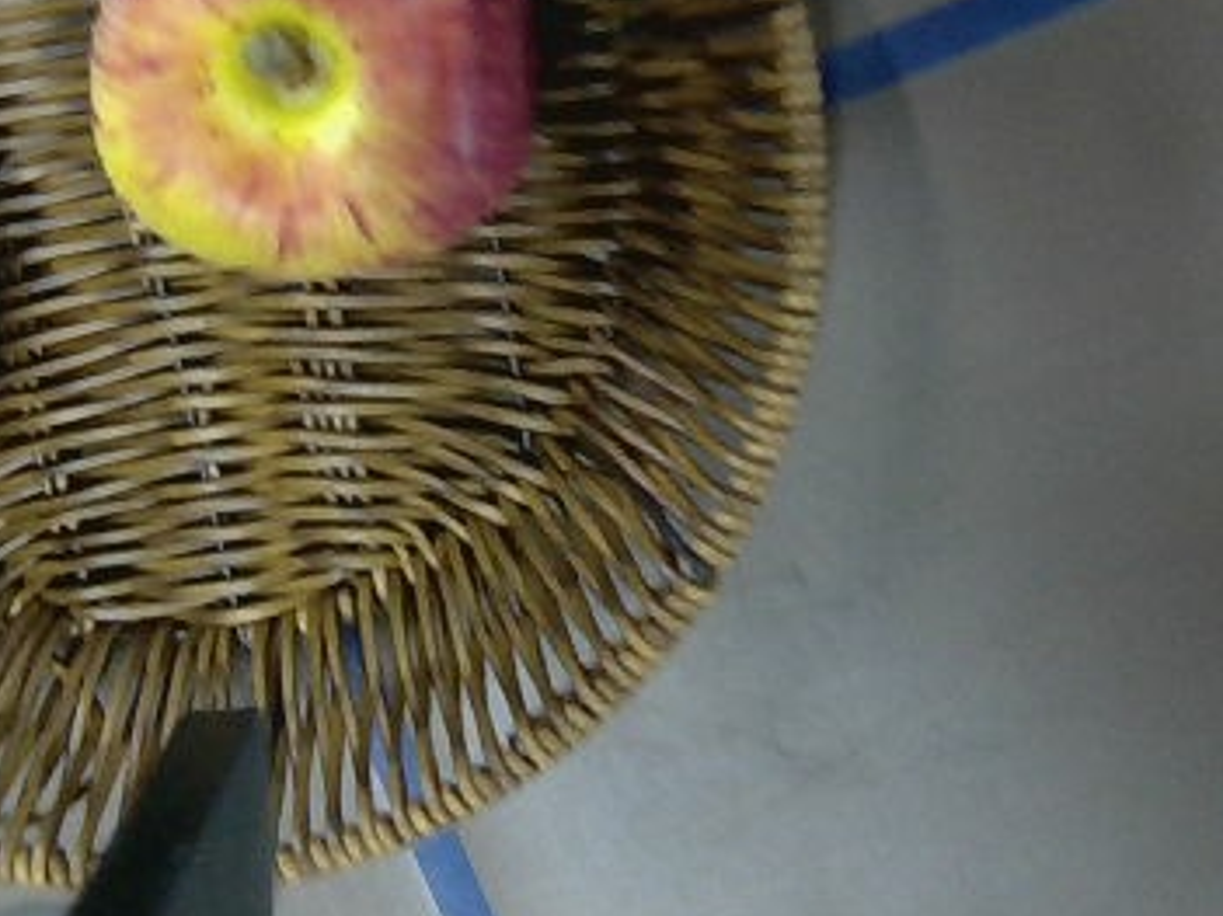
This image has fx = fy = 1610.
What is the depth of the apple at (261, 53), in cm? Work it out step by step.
Real size ≈ 6.4 cm
Opposite edges: (92, 53), (531, 53)
Apparent size = 531 - 92 = 439 px
Depth = focal length × real size / apparent size = 1610 × 6.4 / 439 = 23.5 cm
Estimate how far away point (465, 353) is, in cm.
26.6
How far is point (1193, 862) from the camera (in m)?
0.274
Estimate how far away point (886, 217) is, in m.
0.261
